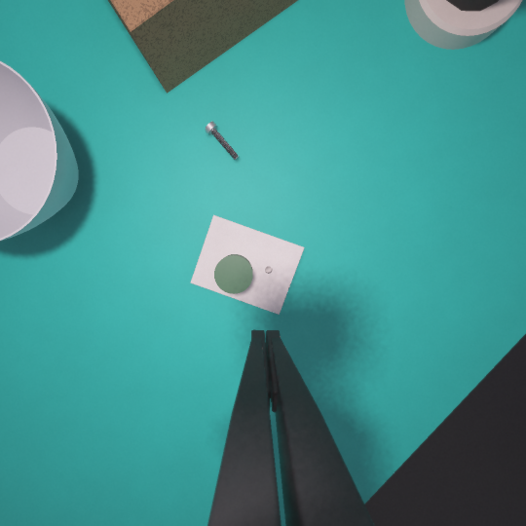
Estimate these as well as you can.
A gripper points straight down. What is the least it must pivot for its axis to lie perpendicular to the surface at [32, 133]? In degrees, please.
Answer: 0
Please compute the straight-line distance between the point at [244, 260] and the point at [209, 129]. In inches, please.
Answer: 4.8
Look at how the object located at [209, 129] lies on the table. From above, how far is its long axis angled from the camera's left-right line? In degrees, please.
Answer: 49
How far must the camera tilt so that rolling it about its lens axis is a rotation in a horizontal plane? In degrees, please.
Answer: 6
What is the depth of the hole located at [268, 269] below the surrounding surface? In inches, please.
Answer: 0.4
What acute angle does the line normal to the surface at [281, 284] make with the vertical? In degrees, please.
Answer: 0
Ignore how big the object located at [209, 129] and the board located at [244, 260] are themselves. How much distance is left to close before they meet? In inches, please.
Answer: 2.1
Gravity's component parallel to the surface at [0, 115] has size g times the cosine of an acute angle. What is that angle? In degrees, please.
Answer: 26
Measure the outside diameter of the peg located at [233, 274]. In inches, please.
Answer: 1.3
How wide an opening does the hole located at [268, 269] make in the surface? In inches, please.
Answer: 0.3
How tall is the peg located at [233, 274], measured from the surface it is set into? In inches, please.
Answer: 0.8
